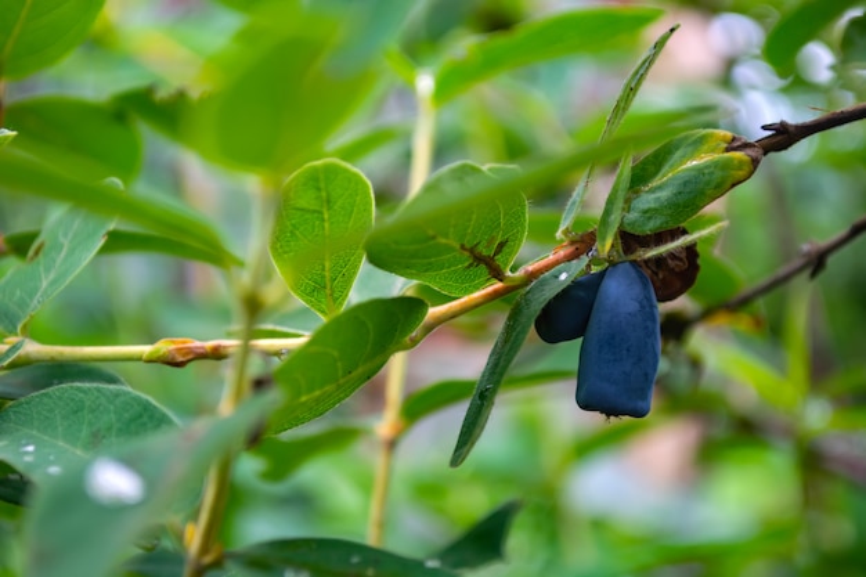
pixel 33,377 depth estimate: 20.9 centimeters
the oval green leaf near 454,233 camera range: 17.6 centimeters
pixel 352,191 ↔ pixel 33,377 distance: 5.9 centimeters
